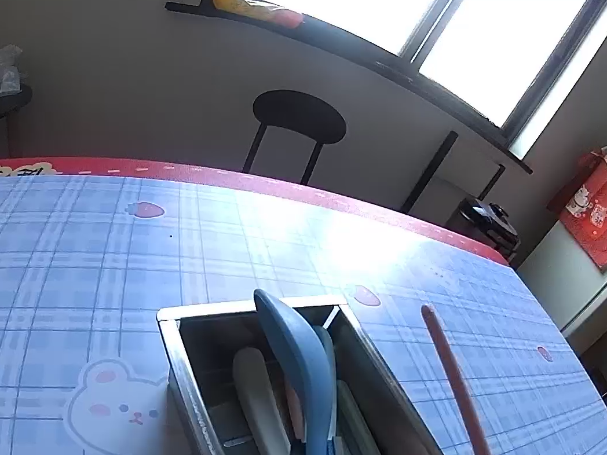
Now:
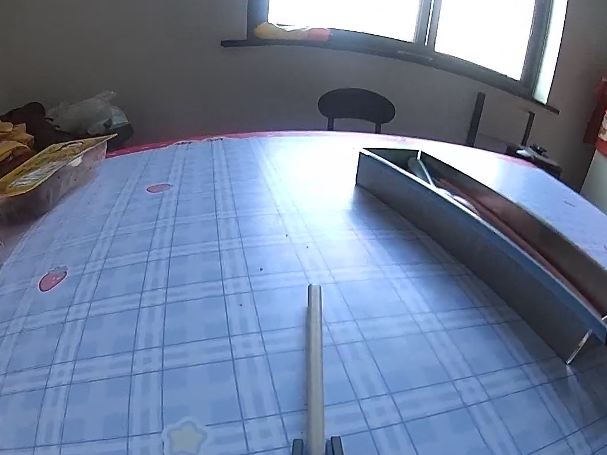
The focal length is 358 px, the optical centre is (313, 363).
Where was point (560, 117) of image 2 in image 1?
[531, 178]
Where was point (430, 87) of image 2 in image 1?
[398, 112]
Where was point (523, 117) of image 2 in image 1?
[492, 168]
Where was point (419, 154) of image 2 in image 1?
[333, 315]
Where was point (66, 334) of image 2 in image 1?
out of view
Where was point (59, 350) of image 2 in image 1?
out of view
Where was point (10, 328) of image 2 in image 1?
out of view
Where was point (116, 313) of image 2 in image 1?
out of view
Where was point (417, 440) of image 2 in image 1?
out of view
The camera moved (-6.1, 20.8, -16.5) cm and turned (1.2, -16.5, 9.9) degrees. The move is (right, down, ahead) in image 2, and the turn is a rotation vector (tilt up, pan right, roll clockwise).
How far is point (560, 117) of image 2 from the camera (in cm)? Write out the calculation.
In image 1: (531, 178)
Lens distortion: too large to triangulate
Depth: about 116.2 cm
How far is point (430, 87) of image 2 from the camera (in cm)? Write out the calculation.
In image 1: (398, 112)
Lens distortion: too large to triangulate
Depth: about 103.0 cm
